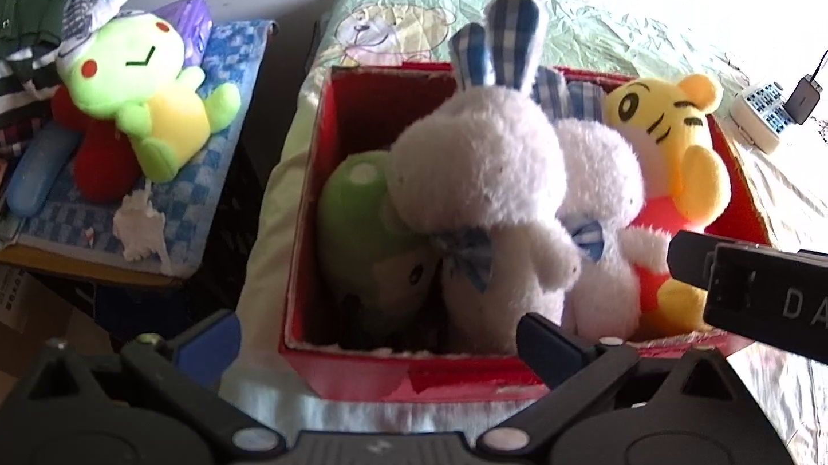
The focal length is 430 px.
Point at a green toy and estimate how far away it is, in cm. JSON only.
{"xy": [353, 209], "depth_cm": 20.9}
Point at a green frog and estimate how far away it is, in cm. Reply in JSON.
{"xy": [152, 88], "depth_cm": 35.5}
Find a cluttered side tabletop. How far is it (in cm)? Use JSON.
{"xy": [83, 271], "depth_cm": 35.7}
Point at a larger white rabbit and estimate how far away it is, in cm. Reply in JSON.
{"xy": [484, 186], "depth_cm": 14.9}
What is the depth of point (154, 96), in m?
0.36
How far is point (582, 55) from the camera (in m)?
0.49
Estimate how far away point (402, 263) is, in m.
0.22
